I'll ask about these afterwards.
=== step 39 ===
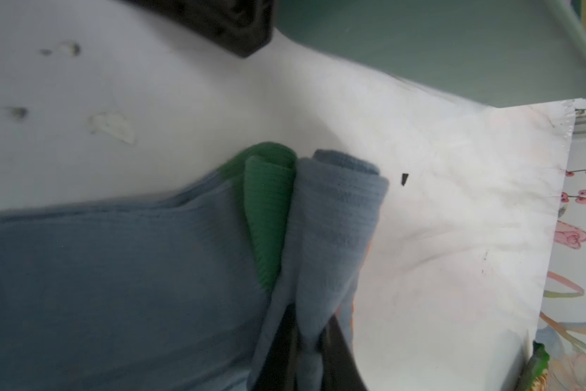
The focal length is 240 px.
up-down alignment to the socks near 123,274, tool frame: 2.6 cm up
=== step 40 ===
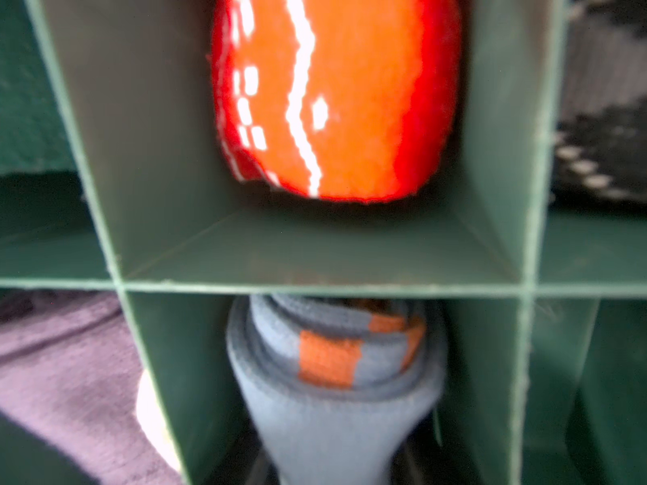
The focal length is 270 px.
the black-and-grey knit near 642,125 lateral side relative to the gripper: right
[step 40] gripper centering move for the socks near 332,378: 0.1 cm to the right and 4.2 cm up
